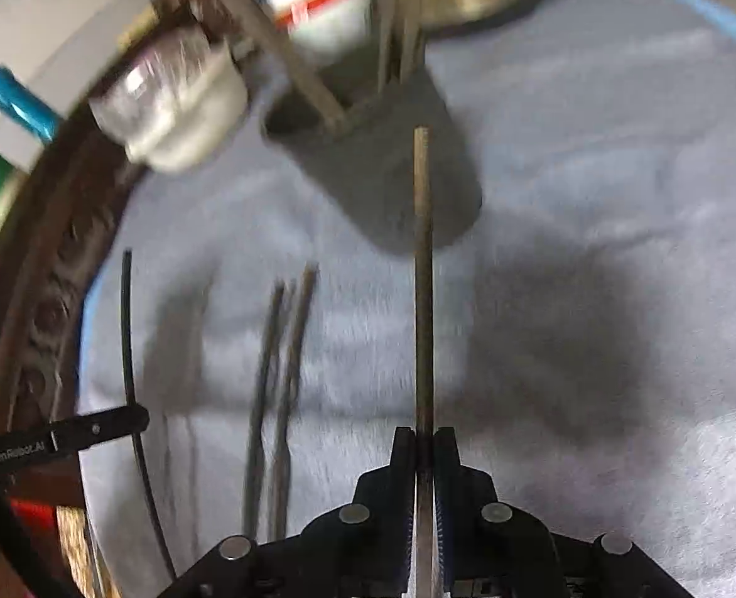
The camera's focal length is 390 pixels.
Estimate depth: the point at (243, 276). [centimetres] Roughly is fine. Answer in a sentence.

The point at (243, 276) lies at roughly 27 cm from the camera.

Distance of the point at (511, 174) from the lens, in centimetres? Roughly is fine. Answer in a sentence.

From the viewpoint of this photo, the point at (511, 174) is 20 cm away.

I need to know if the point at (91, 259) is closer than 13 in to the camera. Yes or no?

no

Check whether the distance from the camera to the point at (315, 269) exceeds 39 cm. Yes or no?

no

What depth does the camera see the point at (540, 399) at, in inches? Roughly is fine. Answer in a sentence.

The estimated depth of the point at (540, 399) from the camera is 6 in.

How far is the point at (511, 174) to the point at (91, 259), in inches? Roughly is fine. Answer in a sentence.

The distance separating the point at (511, 174) and the point at (91, 259) is roughly 23 in.

